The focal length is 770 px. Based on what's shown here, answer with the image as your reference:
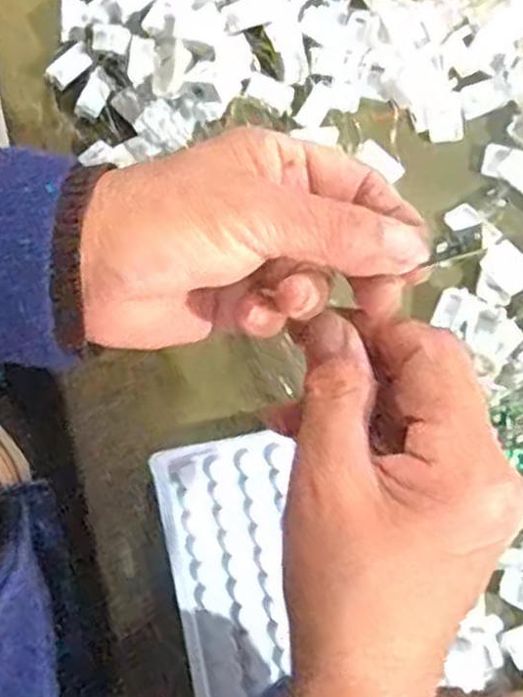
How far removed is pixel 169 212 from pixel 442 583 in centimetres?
13.7

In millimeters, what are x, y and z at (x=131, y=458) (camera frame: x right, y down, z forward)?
(-69, 57, 407)

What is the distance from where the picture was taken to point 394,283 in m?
0.255

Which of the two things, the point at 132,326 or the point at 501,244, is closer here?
the point at 132,326

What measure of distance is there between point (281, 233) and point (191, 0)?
208 millimetres

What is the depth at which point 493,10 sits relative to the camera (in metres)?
0.428

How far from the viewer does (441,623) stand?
24.7 centimetres

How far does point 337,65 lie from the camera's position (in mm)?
434

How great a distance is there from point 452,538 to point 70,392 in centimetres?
22.5

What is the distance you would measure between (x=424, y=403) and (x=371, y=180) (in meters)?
0.080

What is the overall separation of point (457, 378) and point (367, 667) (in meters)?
0.088

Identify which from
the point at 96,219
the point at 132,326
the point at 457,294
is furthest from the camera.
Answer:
the point at 457,294

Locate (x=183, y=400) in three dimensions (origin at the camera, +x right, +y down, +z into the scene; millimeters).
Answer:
(-43, 27, 413)

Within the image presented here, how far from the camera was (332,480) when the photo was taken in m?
0.249

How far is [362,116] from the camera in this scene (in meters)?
0.441

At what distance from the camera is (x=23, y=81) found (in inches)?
16.32

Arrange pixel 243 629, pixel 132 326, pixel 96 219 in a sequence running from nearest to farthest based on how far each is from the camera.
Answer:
1. pixel 96 219
2. pixel 132 326
3. pixel 243 629

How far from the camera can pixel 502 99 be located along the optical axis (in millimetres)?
445

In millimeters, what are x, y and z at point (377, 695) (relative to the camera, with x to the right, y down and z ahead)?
(32, 100, 245)

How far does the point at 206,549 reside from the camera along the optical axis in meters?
0.389

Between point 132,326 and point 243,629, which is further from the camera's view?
point 243,629

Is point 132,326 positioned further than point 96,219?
Yes

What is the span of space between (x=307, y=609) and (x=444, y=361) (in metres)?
0.086
